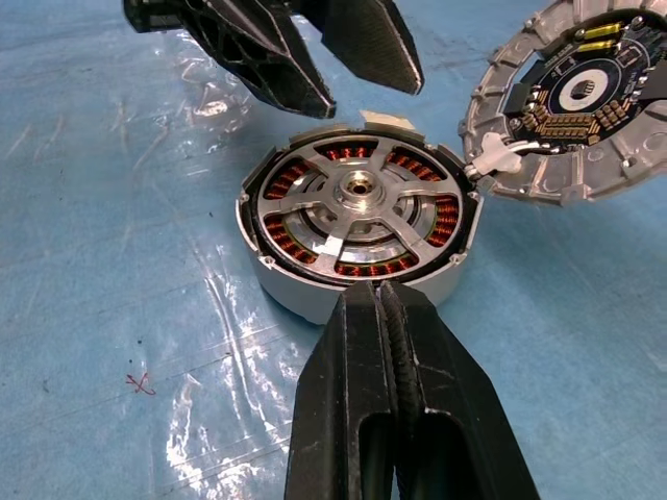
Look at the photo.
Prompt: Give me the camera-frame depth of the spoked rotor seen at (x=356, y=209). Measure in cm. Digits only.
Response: 15.7

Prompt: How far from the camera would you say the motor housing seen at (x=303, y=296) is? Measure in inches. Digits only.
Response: 5.6

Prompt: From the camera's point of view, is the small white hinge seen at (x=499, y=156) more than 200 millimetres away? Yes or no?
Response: no

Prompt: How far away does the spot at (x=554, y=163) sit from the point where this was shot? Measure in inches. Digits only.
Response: 5.5

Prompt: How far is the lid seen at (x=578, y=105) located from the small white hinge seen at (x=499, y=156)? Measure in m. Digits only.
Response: 0.030

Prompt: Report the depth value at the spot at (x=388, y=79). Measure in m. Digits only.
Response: 0.143

